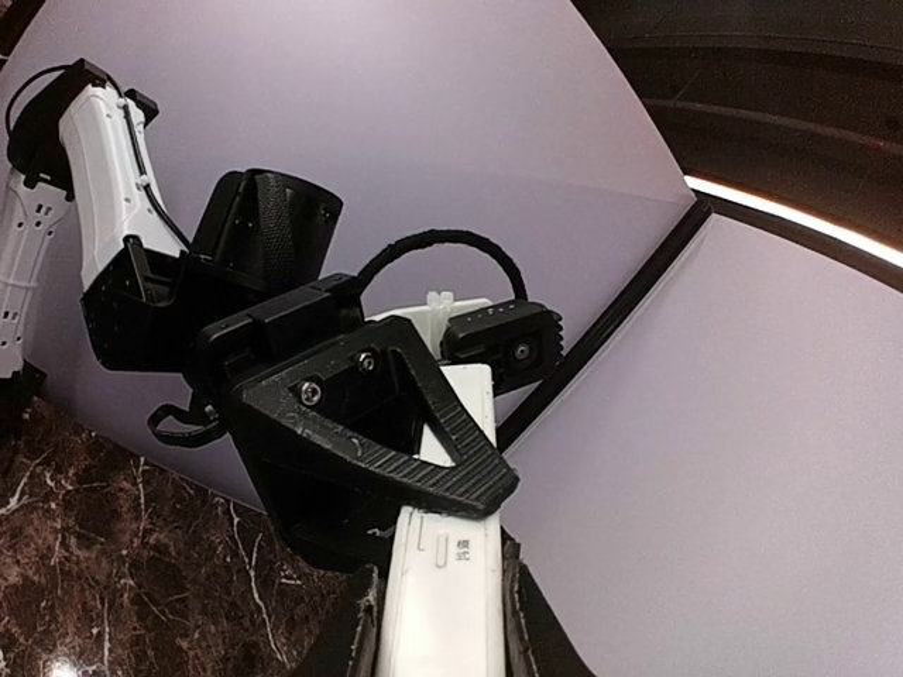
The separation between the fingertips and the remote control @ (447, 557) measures 6 mm.
